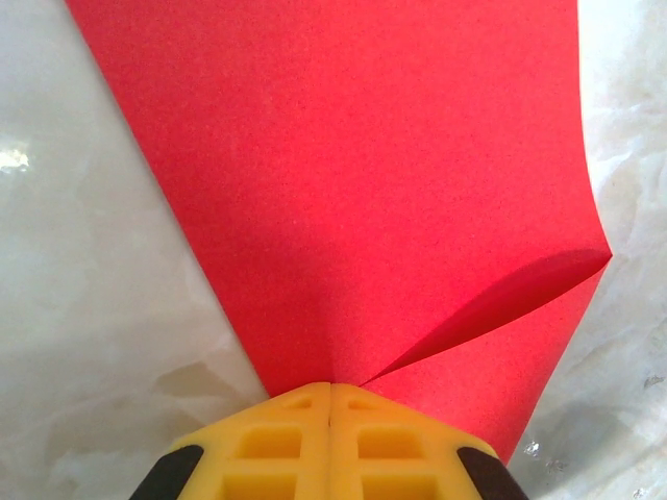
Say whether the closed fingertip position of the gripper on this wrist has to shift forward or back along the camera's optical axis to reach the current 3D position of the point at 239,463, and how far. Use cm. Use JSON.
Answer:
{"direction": "back", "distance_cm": 3.4}

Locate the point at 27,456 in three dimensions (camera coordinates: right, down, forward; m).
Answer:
(-0.053, 0.036, 0.072)

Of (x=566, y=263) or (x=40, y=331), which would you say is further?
(x=566, y=263)

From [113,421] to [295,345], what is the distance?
0.04 meters

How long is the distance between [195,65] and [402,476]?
69mm

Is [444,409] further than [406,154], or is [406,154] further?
[444,409]

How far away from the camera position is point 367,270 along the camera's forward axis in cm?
8.8

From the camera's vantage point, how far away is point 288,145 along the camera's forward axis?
0.07 meters

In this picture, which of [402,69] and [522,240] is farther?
[522,240]

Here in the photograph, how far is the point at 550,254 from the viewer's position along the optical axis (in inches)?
4.37

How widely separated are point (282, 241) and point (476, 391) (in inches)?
2.96

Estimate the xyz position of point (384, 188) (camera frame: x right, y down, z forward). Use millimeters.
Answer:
(12, -13, 84)

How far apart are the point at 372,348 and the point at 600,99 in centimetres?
8.4

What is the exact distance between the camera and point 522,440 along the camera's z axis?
0.14 metres

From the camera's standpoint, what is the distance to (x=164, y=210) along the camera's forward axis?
68 mm

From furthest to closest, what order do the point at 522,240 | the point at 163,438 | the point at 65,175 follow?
the point at 522,240 → the point at 163,438 → the point at 65,175

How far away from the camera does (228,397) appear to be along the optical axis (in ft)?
0.28

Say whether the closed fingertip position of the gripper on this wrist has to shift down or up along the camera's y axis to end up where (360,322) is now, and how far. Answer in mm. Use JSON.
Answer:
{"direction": "up", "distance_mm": 19}

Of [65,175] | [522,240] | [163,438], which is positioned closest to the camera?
[65,175]

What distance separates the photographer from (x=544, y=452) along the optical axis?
143 mm

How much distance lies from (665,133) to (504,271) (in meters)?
0.07

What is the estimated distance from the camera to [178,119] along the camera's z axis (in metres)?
0.06

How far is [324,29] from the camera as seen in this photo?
69mm

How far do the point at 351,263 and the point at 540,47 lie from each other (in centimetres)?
6.3

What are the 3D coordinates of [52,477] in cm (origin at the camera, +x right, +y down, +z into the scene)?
(-5.0, 4.1, 7.5)

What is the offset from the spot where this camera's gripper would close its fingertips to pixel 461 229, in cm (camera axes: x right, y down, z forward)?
(3.0, -4.0, 0.2)

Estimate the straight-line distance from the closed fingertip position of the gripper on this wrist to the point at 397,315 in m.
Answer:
0.03
